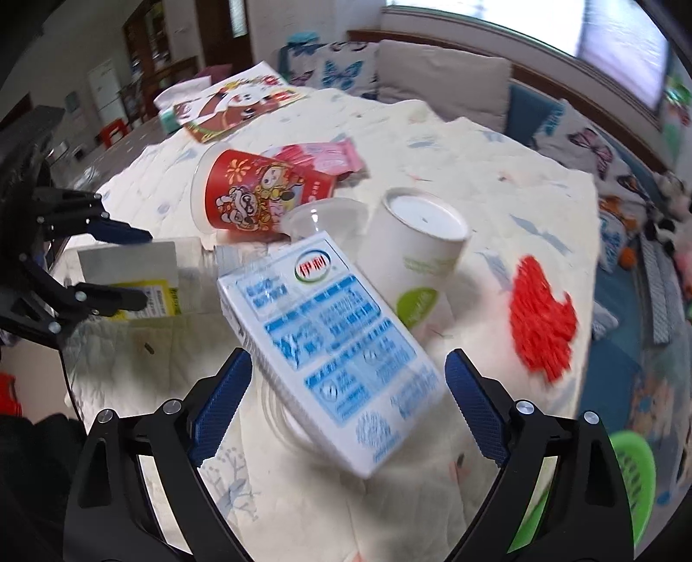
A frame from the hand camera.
(1) distance from camera to the red scrubber?
Solution: about 14.4 cm
